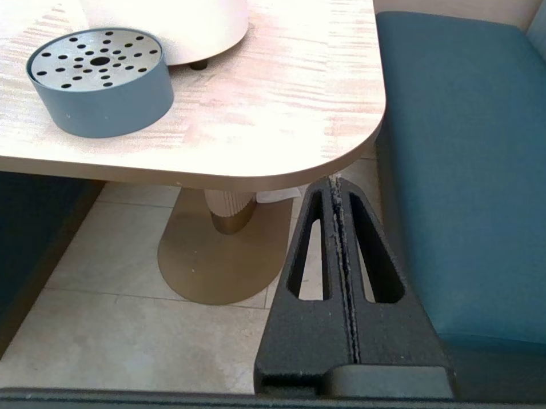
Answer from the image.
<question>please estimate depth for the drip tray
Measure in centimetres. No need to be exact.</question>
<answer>33cm</answer>
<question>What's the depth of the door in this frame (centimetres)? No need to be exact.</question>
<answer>door not found</answer>
